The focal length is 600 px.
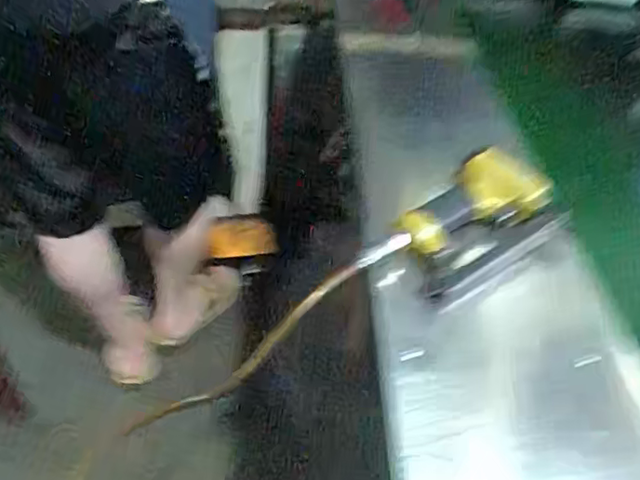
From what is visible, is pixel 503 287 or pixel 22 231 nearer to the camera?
pixel 503 287

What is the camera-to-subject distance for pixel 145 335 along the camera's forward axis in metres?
1.334

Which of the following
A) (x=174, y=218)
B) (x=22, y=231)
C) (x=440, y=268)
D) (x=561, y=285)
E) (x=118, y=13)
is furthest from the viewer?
(x=174, y=218)

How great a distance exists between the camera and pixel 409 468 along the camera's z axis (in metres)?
0.534

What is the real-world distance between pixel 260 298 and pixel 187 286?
20.1 centimetres

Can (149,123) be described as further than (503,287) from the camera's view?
Yes

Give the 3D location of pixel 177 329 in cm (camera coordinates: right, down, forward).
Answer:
(-34.8, 21.9, 146.4)

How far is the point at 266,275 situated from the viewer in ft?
4.852

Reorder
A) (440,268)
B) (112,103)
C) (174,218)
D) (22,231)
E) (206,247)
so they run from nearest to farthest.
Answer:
(440,268)
(112,103)
(22,231)
(174,218)
(206,247)

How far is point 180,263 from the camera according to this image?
4.508 ft

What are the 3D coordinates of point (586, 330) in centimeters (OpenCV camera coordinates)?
(28.1, 9.6, 63.4)

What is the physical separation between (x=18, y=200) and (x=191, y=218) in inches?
12.54

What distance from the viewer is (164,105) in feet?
3.040

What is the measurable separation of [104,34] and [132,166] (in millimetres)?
306

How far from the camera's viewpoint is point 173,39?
2.506 ft

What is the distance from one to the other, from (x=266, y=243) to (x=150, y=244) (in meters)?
0.291

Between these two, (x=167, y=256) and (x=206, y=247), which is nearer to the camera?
(x=167, y=256)

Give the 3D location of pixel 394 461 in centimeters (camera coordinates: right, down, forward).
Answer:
(6.7, 19.8, 53.6)

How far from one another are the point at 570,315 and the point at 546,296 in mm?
37

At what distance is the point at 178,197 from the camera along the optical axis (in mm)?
1177

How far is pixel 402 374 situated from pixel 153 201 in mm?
796

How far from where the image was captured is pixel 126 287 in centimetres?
128.3

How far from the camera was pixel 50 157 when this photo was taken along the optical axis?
0.924 m
